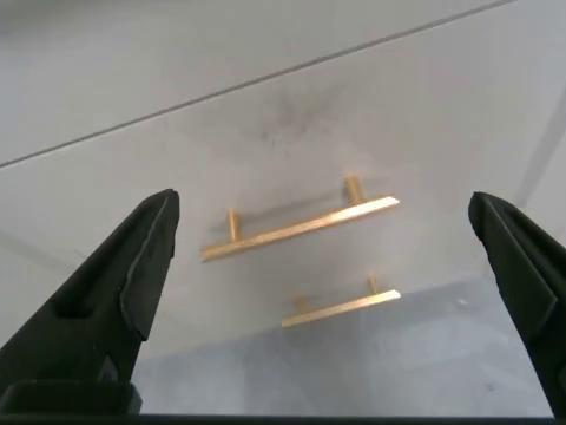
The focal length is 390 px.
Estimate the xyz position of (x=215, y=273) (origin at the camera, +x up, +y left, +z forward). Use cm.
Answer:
(-5.7, 6.4, 36.6)

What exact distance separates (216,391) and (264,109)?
63.4 centimetres

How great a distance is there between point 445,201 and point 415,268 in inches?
5.36

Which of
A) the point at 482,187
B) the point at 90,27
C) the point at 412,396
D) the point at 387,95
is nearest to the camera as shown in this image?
the point at 90,27

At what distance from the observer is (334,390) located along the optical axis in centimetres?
64.7

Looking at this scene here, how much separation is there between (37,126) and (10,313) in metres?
0.25

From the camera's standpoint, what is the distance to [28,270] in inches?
11.93

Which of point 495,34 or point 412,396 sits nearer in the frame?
point 495,34

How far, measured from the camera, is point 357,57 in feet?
0.64

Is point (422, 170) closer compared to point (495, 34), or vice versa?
point (495, 34)

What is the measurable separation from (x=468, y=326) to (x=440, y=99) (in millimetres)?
519

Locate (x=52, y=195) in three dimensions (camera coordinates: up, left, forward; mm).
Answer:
(10, 140, 238)

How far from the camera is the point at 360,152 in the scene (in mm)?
257

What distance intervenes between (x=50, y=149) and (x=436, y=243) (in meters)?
0.35

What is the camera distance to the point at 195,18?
16.4cm

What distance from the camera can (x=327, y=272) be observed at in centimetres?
40.7

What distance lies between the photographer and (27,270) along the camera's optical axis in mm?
303

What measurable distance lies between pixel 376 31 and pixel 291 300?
0.34 meters

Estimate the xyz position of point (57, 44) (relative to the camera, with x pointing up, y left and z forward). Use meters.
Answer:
(0.070, 0.094, 0.163)

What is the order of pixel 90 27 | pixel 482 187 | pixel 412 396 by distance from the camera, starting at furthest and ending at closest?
pixel 412 396 → pixel 482 187 → pixel 90 27

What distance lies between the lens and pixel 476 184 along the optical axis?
1.039 feet

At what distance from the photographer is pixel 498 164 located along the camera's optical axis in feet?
0.98

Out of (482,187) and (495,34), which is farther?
(482,187)
